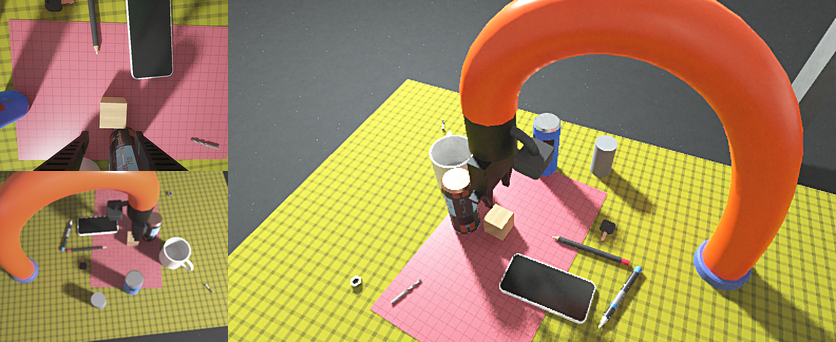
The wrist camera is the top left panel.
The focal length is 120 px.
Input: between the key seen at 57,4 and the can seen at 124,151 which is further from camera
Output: the key
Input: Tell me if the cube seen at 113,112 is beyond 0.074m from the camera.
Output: yes
